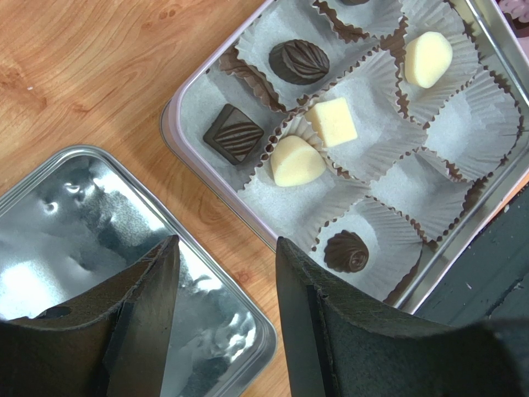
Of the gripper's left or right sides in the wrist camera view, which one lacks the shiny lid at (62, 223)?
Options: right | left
right
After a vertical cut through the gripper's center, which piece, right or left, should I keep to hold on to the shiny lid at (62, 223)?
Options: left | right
left
